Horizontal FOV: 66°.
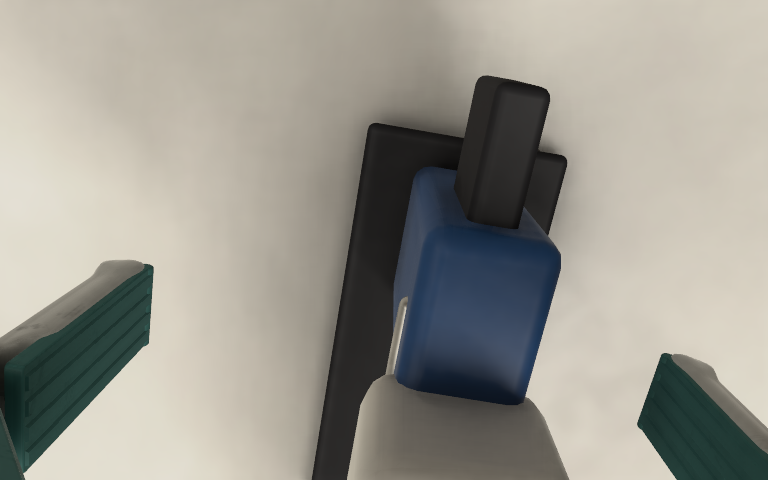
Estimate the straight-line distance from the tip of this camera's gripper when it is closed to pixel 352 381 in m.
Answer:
0.087

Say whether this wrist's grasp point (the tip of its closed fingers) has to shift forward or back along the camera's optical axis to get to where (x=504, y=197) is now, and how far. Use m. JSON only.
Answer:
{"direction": "back", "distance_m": 0.019}

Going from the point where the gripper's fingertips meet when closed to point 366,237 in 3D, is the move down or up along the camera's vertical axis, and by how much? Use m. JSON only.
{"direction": "up", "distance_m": 0.031}

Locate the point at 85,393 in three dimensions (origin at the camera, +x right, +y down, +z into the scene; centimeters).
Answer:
(-6.8, 3.5, 13.5)

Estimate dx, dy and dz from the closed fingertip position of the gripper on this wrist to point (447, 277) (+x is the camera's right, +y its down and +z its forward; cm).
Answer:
(1.0, -2.1, -2.4)

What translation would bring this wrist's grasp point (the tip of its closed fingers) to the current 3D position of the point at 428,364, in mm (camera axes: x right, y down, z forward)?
(6, 2, -16)

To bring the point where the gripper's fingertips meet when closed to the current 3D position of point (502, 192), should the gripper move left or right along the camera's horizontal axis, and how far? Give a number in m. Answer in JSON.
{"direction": "right", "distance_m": 0.024}

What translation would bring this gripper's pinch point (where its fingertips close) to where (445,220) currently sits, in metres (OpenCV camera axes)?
(0.010, -0.035, -0.019)

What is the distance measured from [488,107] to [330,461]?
180mm

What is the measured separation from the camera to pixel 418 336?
15.2 centimetres

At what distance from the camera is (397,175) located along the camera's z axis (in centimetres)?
22.2

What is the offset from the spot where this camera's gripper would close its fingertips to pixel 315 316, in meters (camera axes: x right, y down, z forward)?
(-0.034, 0.002, 0.079)

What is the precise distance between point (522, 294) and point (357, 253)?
96 millimetres

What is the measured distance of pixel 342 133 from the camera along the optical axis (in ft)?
0.743

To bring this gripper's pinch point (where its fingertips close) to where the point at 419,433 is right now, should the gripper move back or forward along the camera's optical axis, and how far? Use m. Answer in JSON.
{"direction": "back", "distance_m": 0.031}

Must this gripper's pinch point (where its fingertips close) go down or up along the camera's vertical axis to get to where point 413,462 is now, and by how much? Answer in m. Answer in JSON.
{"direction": "down", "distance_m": 0.018}

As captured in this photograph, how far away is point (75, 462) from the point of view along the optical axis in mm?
272

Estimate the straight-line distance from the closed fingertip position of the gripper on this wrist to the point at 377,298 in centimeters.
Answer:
6.8

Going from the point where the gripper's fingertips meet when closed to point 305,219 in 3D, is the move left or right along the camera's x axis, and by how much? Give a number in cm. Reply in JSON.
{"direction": "left", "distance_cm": 3.7}

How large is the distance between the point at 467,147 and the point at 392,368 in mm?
68
